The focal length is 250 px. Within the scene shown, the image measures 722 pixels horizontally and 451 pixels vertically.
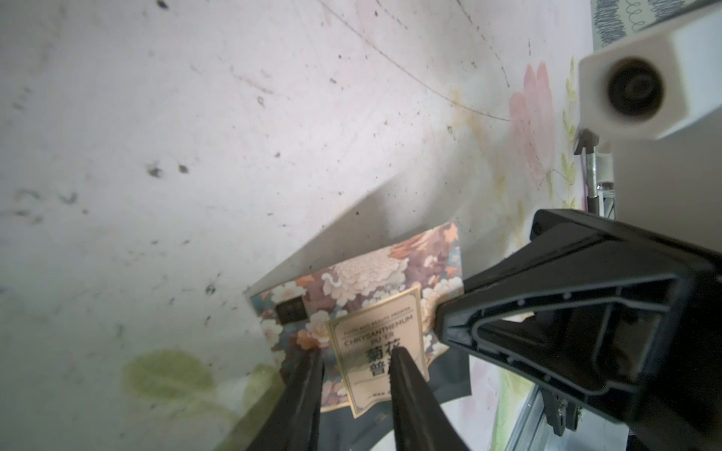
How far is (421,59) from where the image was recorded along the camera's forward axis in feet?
0.430

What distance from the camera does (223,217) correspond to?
0.255 feet

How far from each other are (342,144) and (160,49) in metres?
0.060

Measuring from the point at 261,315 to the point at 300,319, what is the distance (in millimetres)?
13

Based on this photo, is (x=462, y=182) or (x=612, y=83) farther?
(x=462, y=182)

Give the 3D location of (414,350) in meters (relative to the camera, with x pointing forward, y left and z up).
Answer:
(0.108, -0.025, -0.052)

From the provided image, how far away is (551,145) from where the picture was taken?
10.22 inches

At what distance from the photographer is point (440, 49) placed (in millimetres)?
141

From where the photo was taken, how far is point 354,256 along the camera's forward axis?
109mm

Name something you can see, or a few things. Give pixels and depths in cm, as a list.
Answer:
- matt printed black sachet (371, 280): 9.4 cm

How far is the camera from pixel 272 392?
8.9 centimetres

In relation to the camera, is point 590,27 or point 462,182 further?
point 590,27

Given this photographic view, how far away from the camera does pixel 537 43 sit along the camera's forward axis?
0.756ft

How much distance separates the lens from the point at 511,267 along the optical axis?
0.111 metres

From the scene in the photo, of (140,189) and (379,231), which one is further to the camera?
(379,231)

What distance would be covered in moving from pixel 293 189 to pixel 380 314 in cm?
5.5

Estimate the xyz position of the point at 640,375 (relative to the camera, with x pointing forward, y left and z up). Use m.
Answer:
(0.093, -0.104, -0.053)

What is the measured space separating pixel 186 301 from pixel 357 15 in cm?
11.8
